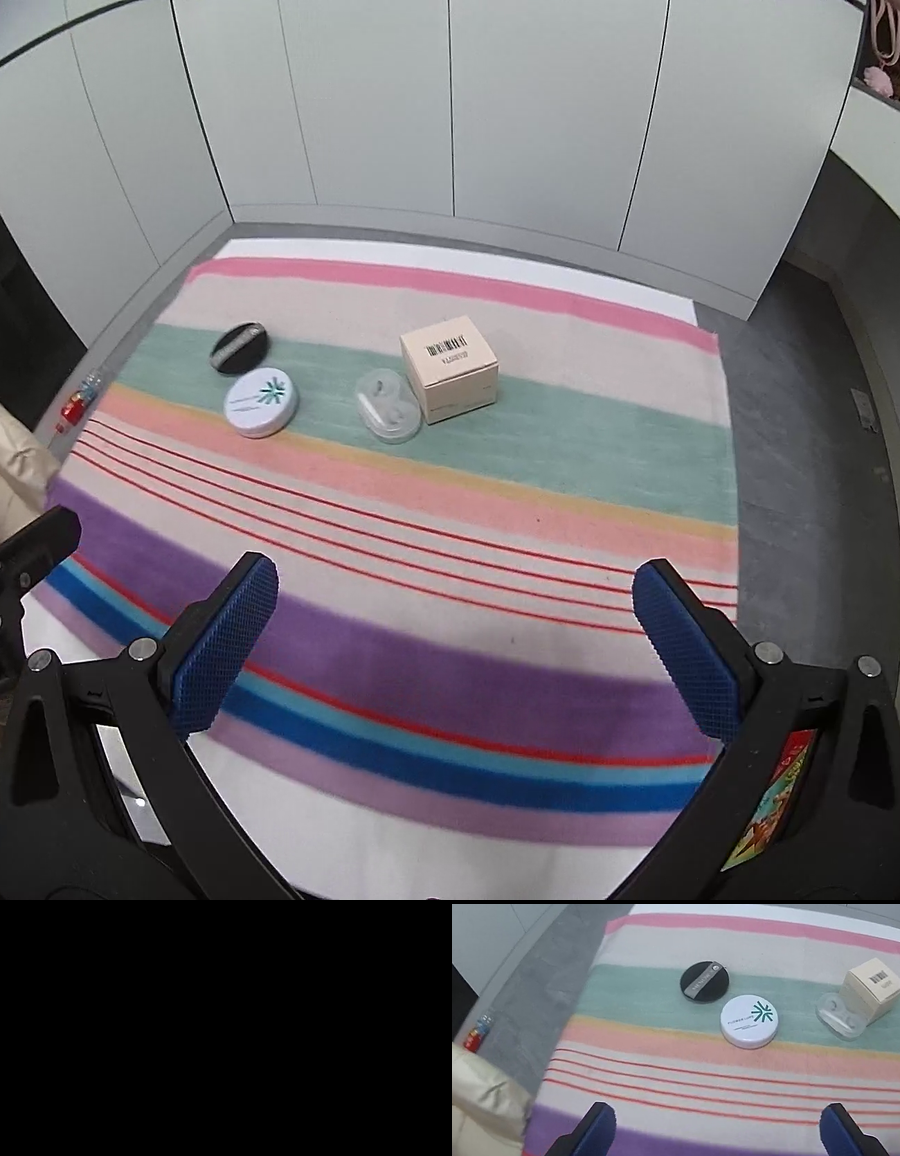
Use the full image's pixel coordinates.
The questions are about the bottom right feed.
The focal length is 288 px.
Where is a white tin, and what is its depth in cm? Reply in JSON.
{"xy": [748, 1022], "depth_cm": 27.5}
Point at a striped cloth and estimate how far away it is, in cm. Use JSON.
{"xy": [766, 1087], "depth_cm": 25.5}
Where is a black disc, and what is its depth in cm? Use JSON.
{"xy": [704, 982], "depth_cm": 30.6}
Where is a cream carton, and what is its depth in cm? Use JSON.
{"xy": [874, 990], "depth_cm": 25.8}
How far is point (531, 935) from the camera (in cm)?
109.6
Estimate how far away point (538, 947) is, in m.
1.109
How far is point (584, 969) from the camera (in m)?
1.008
